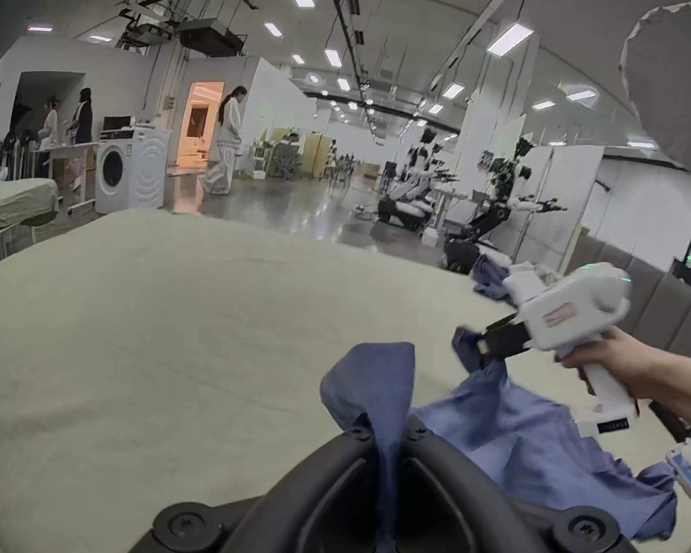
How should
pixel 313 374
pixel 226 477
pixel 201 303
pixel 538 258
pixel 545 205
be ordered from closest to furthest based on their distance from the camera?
1. pixel 226 477
2. pixel 313 374
3. pixel 201 303
4. pixel 545 205
5. pixel 538 258

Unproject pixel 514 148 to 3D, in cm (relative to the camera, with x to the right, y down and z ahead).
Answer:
(161.7, -131.2, 224.1)

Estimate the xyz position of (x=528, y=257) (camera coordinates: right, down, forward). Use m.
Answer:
(2.201, -0.267, 2.894)

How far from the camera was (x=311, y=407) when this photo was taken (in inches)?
13.64

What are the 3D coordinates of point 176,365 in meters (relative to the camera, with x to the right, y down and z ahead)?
(-0.254, 0.125, 0.355)

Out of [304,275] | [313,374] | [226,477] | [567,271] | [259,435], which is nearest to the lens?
[226,477]

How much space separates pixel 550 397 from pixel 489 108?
652.2 centimetres

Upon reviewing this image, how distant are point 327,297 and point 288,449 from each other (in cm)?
40.0

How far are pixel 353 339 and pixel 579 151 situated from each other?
3.30 m

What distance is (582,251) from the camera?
904mm

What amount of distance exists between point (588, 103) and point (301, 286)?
28.312 ft

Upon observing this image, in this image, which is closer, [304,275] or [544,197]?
[304,275]

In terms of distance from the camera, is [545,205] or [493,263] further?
[545,205]

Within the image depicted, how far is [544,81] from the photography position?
15.332 ft

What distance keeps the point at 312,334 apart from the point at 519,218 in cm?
374.6

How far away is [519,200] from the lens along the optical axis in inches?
86.06

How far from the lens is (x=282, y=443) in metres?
0.29

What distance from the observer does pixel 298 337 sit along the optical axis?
48.4 centimetres

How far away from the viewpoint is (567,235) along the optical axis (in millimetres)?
2192

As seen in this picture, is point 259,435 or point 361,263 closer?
point 259,435

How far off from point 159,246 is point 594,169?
10.756ft

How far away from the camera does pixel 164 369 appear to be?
0.34 meters

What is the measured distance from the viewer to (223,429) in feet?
0.93
